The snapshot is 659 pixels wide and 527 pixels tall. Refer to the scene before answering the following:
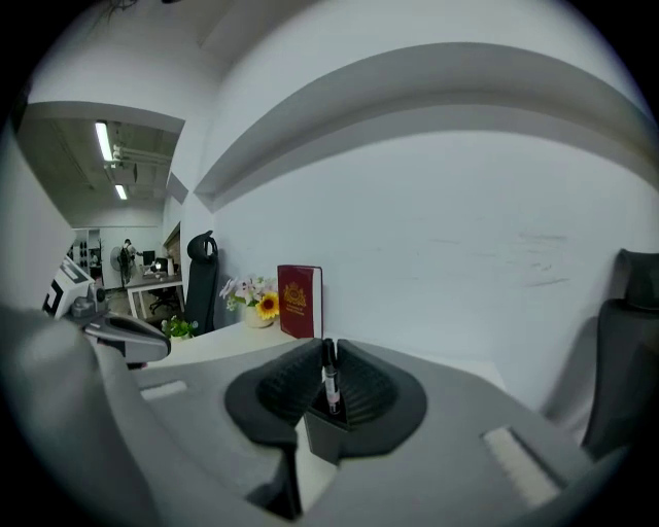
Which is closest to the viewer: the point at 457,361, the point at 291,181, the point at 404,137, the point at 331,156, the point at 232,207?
the point at 457,361

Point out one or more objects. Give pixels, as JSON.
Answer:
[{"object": "holder", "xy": [323, 434]}, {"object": "dark pen", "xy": [331, 379]}]

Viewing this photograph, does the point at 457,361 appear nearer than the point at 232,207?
Yes

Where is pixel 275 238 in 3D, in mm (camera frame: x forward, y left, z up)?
(585, 219, 95)

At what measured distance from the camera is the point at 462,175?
26.3 cm

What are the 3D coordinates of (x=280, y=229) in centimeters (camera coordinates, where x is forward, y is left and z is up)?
(56.6, 19.2, 12.8)

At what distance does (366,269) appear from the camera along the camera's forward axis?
0.407 m

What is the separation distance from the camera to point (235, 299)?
1.591ft

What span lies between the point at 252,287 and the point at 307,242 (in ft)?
0.776

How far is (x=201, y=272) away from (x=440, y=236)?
1048mm

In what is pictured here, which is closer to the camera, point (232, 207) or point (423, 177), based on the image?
point (423, 177)

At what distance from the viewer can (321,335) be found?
0.433 m

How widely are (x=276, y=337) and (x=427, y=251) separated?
489mm

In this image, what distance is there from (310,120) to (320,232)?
400 millimetres

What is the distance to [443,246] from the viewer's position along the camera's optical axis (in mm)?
306

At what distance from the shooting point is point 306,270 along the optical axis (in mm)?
407

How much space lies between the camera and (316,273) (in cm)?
40.6

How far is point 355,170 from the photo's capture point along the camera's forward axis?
39.8 cm
